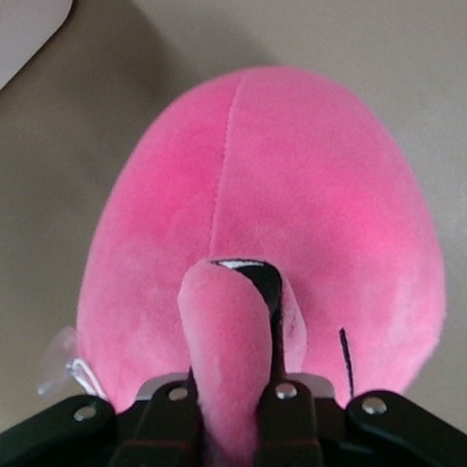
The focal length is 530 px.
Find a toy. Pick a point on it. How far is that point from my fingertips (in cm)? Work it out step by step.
Where the fingertips would meet: pixel (243, 350), depth ≈ 16.4 cm
Toy: pixel (267, 164), depth ≈ 18.8 cm
Ahead = object depth − fingertip depth = 18.8 − 16.4 = 2.4 cm
Right of the fingertips ≈ 0.7 cm
Down from the fingertips ≈ -5.8 cm
Total distance = √(ahead² + right² + down²) = √(2.4² + 0.7² + (-5.8)²) = 6.3 cm
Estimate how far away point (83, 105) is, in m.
0.45
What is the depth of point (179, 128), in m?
0.20
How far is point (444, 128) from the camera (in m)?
0.42
